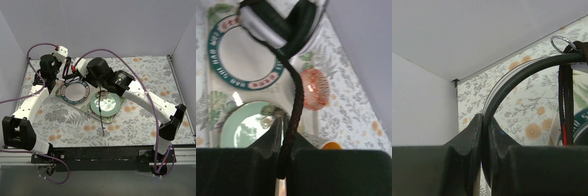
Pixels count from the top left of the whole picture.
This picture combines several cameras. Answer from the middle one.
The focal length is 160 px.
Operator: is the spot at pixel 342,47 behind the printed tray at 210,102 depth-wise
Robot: yep
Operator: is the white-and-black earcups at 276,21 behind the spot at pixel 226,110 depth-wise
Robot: nope
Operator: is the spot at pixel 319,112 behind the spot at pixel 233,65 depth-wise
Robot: yep
